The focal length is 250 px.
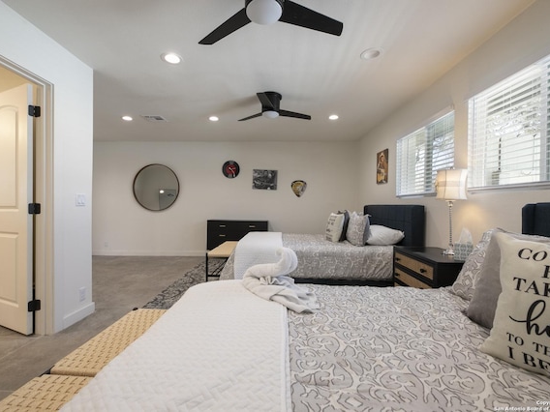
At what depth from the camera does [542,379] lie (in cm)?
74

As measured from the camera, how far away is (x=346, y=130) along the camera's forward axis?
14.6 feet

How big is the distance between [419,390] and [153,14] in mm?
2424

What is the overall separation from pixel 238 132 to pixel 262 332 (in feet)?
13.8

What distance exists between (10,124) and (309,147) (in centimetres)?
445

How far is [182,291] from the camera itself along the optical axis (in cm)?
314

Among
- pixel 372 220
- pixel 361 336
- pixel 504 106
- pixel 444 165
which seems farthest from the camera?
pixel 372 220

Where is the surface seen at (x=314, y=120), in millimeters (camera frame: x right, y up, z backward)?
(602, 1336, -3908)

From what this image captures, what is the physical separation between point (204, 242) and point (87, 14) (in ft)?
13.7

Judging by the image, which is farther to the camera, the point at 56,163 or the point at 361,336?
the point at 56,163

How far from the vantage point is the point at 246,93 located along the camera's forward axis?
9.62 ft

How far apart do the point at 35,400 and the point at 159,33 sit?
7.42 ft

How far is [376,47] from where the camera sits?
2067 millimetres

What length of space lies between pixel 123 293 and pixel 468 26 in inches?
167

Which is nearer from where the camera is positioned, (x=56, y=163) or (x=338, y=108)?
(x=56, y=163)

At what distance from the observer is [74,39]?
196 cm

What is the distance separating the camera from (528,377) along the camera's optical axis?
2.43 ft

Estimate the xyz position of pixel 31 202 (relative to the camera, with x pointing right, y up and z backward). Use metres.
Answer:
(-2.03, 0.03, -2.01)

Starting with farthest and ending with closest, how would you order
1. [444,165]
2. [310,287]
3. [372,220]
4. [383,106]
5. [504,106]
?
[372,220]
[383,106]
[444,165]
[504,106]
[310,287]

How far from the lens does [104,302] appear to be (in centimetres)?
277

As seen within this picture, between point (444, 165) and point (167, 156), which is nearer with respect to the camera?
point (444, 165)

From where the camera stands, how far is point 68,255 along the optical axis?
2172 millimetres

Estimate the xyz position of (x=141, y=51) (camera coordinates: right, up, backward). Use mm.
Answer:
(-1159, 1341, -2128)
